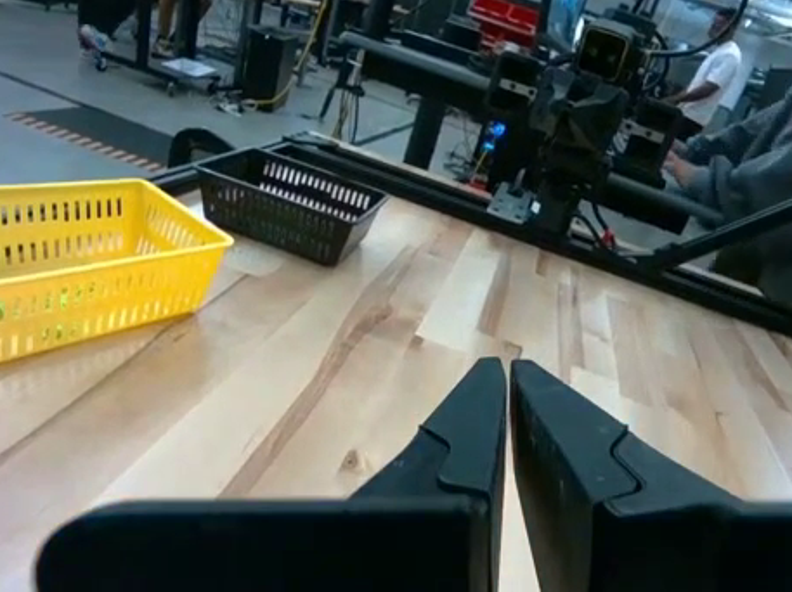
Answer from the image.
how far sideways is the yellow bin seen at (80,289) from the tool tip
Lining my fingers up with the yellow bin seen at (80,289) takes a sideways move of 21 cm to the left.
hmm, the black bin seen at (276,201)... left of my hand or right?
With the gripper as reference, the black bin seen at (276,201) sits to the left.
Looking at this photo, what's the depth of the black bin seen at (276,201)?
The camera sees the black bin seen at (276,201) at a depth of 48 cm.
Forward gap along the tool axis between gripper tips and the yellow bin seen at (80,289)?
Depth-wise, along the approach, the yellow bin seen at (80,289) lies in front of the fingers by 18 cm.
